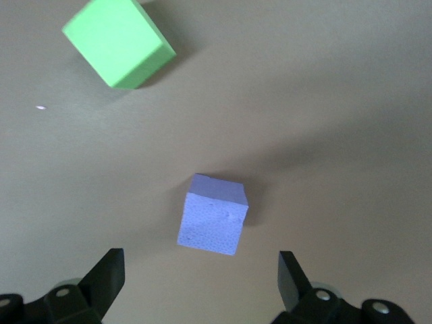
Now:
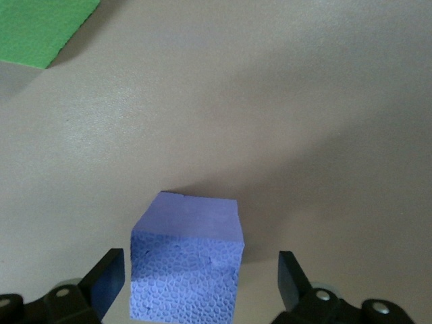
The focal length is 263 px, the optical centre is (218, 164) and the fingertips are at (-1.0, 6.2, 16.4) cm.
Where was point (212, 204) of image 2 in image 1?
[228, 184]
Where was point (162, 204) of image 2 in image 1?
[199, 181]
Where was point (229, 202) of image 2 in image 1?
[238, 184]
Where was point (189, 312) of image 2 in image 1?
[212, 243]
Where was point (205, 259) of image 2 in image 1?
[226, 213]
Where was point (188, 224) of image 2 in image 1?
[216, 193]
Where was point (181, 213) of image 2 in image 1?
[211, 187]
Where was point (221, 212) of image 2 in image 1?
[234, 189]
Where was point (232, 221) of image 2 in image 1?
[241, 194]
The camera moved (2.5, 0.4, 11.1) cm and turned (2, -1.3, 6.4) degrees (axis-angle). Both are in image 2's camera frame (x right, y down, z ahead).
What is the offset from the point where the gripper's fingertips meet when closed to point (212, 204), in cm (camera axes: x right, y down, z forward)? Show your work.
Same point in image 1: (228, 184)
Lens distortion: small
Corrected for the turn = (228, 184) rotated by (-2, 1.3, -6.4) degrees = (237, 192)
Shift in x = 237 - 212 = 25 px
Pixels from centre = 237 - 218 = 19 px
Depth = (focal length × move right - pixels from centre × move ahead) / shift = (263 × 2.5 - 19 × 11.1) / 25 = (657.5 - 210.9) / 25 = 446.6 / 25 = 17.9 cm
Right of the camera = (x - centre x) × depth / focal length = (212 - 218) × 17.9 / 263 = -0.4 cm
Down from the camera = (y - centre y) × depth / focal length = (204 - 164) × 17.9 / 263 = 2.7 cm
Offset = (right, down, depth) - fingertips = (-0.4, 2.7, 17.9) - (-1.0, 6.2, 16.4) = (0.6, -3.5, 1.5) cm
Would closing now pinch that exact spot? no
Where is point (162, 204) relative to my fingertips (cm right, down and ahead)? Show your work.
Same point in image 1: (199, 181)
Lens distortion: small
Corrected for the turn = (199, 181) rotated by (-2, 1.3, -6.4) degrees = (207, 192)
Shift in x = 207 - 162 = 45 px
Pixels from centre = 207 - 218 = -11 px
Depth = (focal length × move right - pixels from centre × move ahead) / shift = (263 × 2.5 - (-11) × 11.1) / 45 = (657.5 - (-122.1)) / 45 = 779.6 / 45 = 17.3 cm
Right of the camera = (x - centre x) × depth / focal length = (162 - 218) × 17.3 / 263 = -3.7 cm
Down from the camera = (y - centre y) × depth / focal length = (204 - 164) × 17.3 / 263 = 2.6 cm
Offset = (right, down, depth) - fingertips = (-3.7, 2.6, 17.3) - (-1.0, 6.2, 16.4) = (-2.7, -3.6, 0.9) cm
Would closing now pinch that exact spot? no
